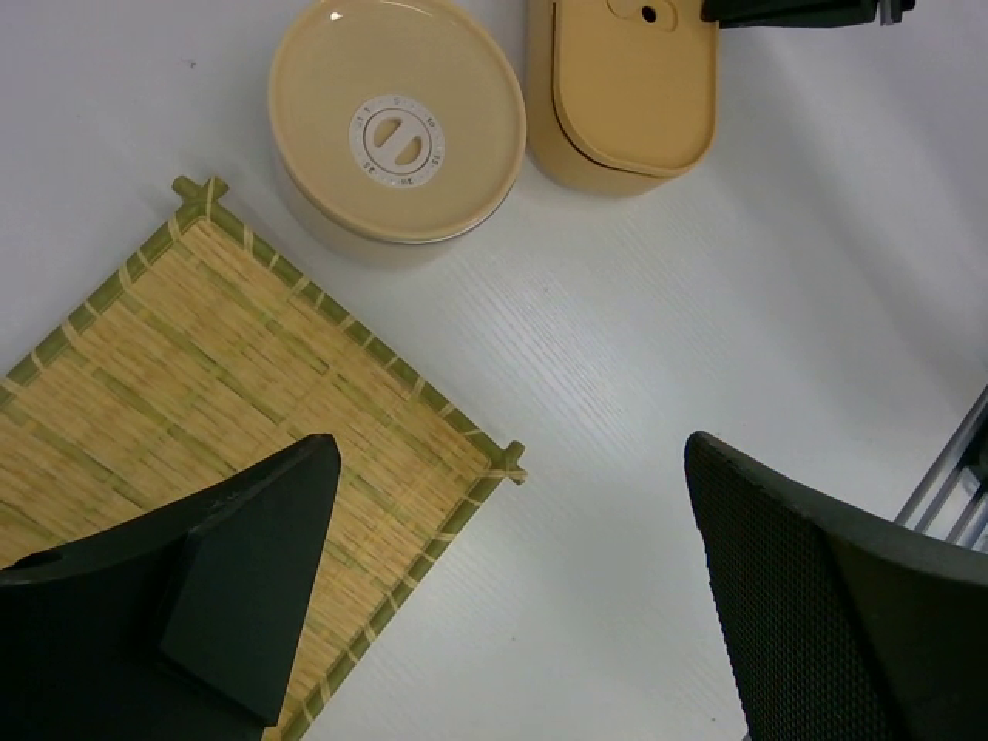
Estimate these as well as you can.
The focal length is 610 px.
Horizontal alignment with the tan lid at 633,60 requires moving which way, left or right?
Right.
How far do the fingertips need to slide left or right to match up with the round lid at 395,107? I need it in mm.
50 millimeters left.
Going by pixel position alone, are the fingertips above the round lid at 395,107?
No.
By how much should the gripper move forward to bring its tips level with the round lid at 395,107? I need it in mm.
~183 millimeters.
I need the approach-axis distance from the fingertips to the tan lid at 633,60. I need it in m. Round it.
~0.26 meters.
